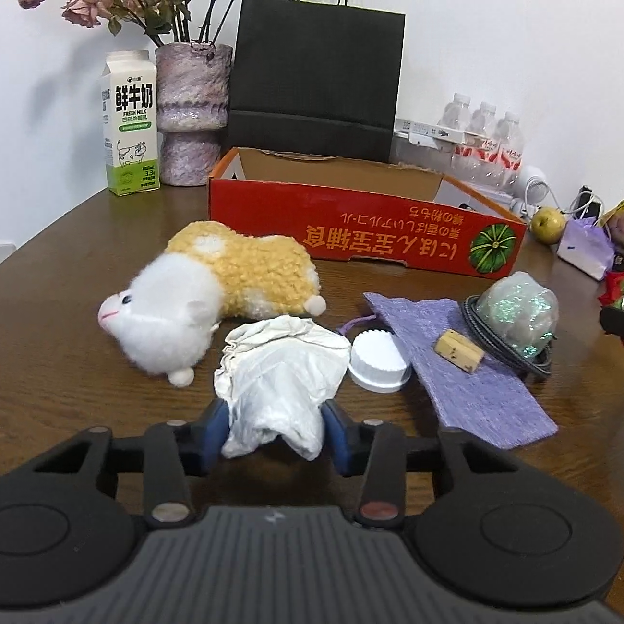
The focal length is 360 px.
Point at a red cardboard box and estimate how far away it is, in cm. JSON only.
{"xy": [345, 209], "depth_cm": 29.8}
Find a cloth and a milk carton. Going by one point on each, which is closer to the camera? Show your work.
Cloth: pixel (276, 373), depth ≈ 15.1 cm
Milk carton: pixel (127, 83), depth ≈ 39.8 cm
Depths: 15.1 < 39.8
Closer: cloth
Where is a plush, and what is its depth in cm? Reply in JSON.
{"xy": [212, 274], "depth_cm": 19.9}
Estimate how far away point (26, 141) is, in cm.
56.5
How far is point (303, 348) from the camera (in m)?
0.179
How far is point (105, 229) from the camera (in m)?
0.374
